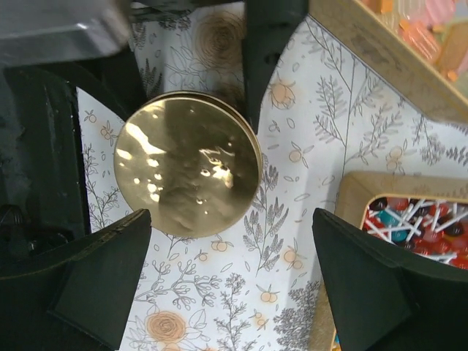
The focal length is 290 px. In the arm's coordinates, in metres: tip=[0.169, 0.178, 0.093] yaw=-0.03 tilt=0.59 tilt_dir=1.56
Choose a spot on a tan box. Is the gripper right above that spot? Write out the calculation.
Tan box: pixel (346, 18)
Going straight down, the gripper lands at: (232, 205)
Gap right in the image ≈ 0.065 m
Gap up in the image ≈ 0.103 m
Image right, in the arm's axes = (cos(yaw), sin(yaw)) = (cos(-0.03), sin(-0.03)) = (1.000, -0.030)
Image up, in the arm's axes = (-sin(yaw), cos(yaw)) = (0.030, 1.000)
Move = gap right · image right + gap up · image up = 0.065 · (1.000, -0.030) + 0.103 · (0.030, 1.000) = (0.068, 0.101) m
Target = tip + move = (0.169, 0.178) + (0.068, 0.101) = (0.237, 0.279) m
Length of the move = √(0.068² + 0.101²) = 0.122 m
Lined up (within 0.02 m)? 0.122 ≥ 0.02, so no
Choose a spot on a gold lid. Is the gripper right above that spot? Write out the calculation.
Gold lid: pixel (187, 155)
Going straight down, the gripper lands at: (232, 205)
Gap right in the image ≈ -0.024 m
Gap up in the image ≈ 0.029 m
Image right, in the arm's axes = (cos(yaw), sin(yaw)) = (cos(-0.03), sin(-0.03)) = (1.000, -0.030)
Image up, in the arm's axes = (-sin(yaw), cos(yaw)) = (0.030, 1.000)
Move = gap right · image right + gap up · image up = -0.024 · (1.000, -0.030) + 0.029 · (0.030, 1.000) = (-0.023, 0.030) m
Target = tip + move = (0.169, 0.178) + (-0.023, 0.030) = (0.146, 0.208) m
Length of the move = √((-0.023)² + 0.030²) = 0.038 m
Lined up (within 0.02 m)? 0.038 ≥ 0.02, so no
